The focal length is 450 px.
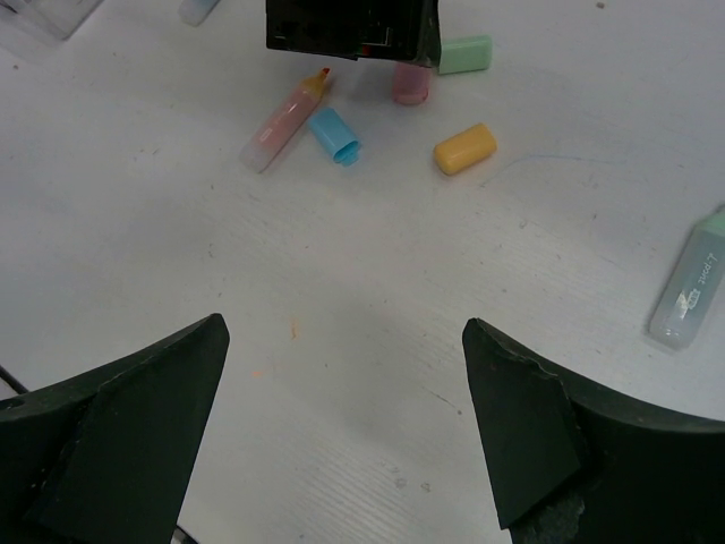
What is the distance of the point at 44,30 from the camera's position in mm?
436

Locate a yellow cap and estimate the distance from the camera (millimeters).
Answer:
(466, 149), 306 millimeters

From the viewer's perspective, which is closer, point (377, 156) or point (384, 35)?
point (384, 35)

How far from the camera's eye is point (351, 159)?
334 millimetres

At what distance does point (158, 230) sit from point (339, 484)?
0.762ft

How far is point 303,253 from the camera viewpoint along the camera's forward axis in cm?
32.1

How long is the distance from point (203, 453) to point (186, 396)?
0.201 metres

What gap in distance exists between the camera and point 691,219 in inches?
11.22

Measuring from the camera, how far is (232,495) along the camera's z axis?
280 millimetres

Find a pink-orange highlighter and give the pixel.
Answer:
(287, 119)

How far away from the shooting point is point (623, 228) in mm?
290

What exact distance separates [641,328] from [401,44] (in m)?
0.221

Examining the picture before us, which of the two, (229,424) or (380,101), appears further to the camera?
(380,101)

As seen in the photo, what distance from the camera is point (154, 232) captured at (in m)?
0.346

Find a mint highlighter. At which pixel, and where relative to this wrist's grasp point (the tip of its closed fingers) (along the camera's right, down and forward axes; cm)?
(691, 282), offset (20.3, -1.4, 11.4)

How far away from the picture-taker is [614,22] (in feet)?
1.104

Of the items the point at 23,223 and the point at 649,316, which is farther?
the point at 23,223

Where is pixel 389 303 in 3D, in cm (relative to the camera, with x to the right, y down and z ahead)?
(1.8, 1.6, 30.0)

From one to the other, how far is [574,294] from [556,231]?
44 millimetres

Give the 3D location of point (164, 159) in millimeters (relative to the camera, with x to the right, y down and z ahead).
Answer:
(-164, -99, 366)
